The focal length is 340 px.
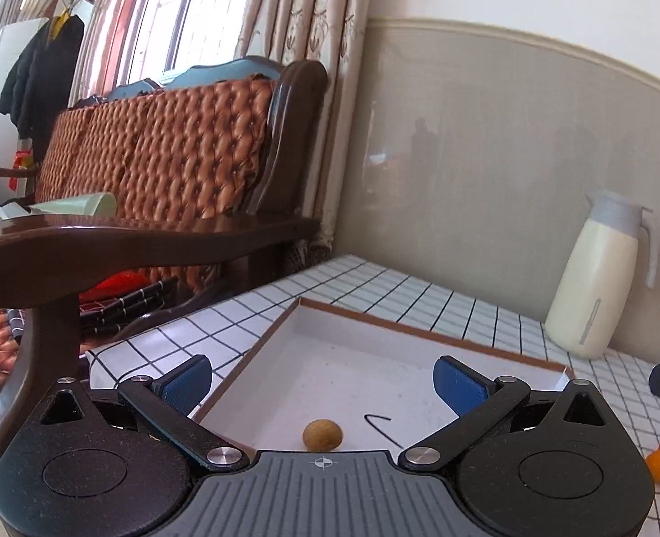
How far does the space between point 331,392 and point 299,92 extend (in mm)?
549

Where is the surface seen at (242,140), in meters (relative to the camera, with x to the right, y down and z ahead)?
(-0.170, -0.252, 0.615)

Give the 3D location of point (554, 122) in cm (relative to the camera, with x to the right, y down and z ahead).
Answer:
(43.3, -28.4, 50.2)

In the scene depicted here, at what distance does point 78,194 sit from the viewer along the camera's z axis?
0.928 metres

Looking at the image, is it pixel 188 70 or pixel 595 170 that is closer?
pixel 595 170

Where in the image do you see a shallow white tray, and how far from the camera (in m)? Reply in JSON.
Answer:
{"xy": [369, 371], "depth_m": 0.332}

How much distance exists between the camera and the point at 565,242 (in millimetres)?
535

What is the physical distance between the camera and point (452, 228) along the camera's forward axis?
2.127ft

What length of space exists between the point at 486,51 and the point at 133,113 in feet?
3.169

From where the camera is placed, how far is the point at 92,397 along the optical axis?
0.075m

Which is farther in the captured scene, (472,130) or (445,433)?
(472,130)

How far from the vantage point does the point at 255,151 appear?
608mm

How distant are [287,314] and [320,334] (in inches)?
2.05

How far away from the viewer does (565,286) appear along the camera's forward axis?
46.3cm

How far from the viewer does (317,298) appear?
1.608 feet

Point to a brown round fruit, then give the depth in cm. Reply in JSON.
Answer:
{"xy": [322, 435], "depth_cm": 21.8}

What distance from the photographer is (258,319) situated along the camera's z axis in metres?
0.398

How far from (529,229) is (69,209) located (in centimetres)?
115.6

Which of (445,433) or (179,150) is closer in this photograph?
(445,433)
